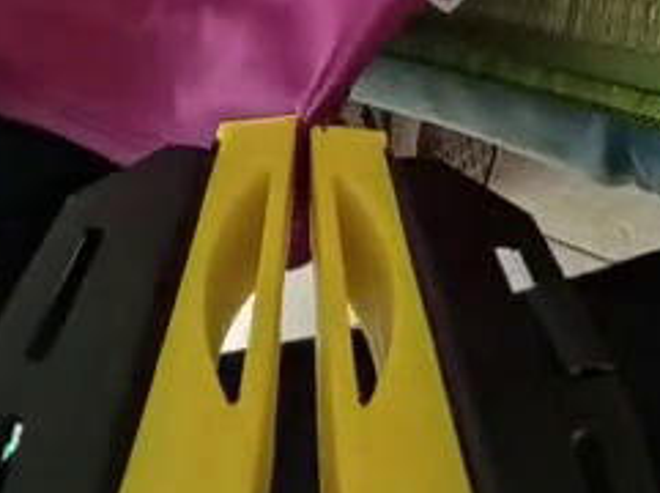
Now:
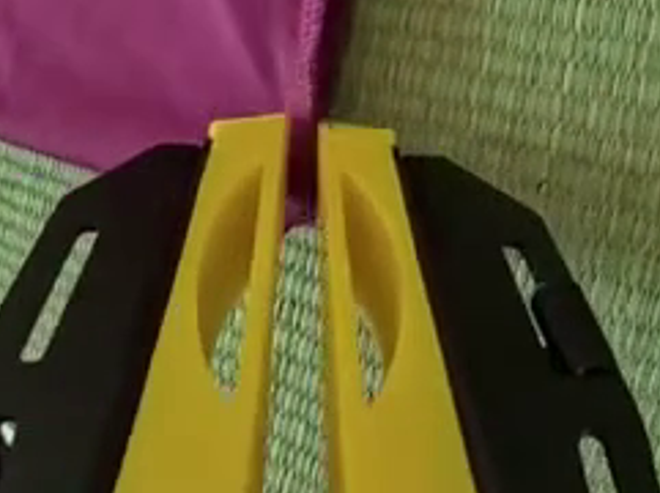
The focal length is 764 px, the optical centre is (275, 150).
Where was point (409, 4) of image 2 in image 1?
out of view
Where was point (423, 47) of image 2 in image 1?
out of view
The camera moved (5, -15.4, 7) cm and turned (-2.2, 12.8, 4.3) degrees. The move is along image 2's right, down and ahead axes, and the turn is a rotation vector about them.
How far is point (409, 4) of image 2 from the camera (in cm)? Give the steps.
Same point in image 1: out of view, so can't triangulate
Depth by eye ≈ 17.7 cm
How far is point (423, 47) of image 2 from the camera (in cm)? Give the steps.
Same point in image 1: out of view, so can't triangulate
Depth by eye ≈ 17.4 cm
